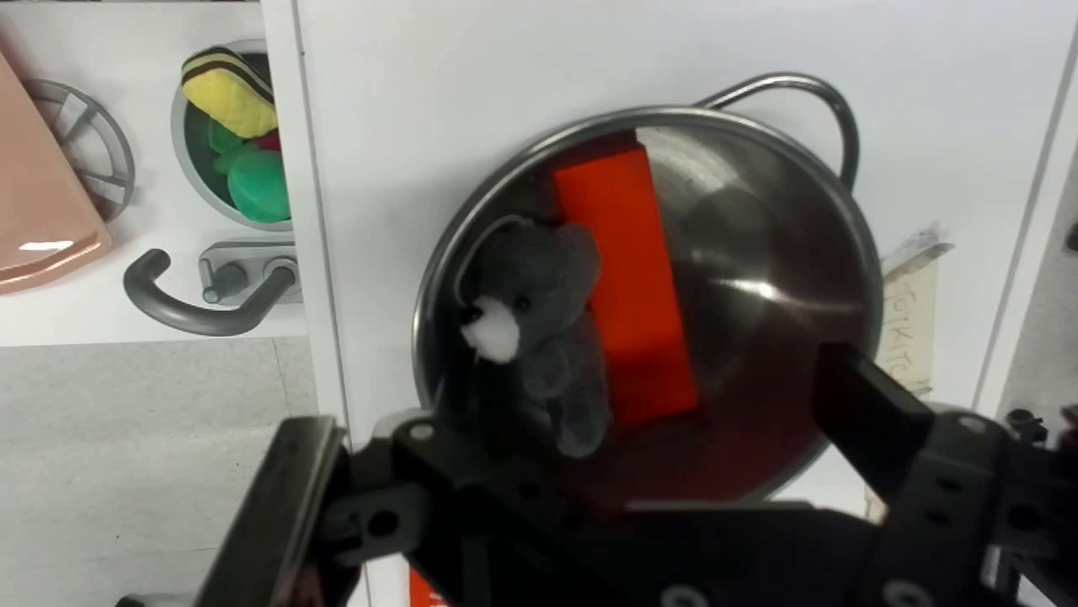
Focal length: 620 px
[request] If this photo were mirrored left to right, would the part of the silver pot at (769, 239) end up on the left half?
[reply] yes
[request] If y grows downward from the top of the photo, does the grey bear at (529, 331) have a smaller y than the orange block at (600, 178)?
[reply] no
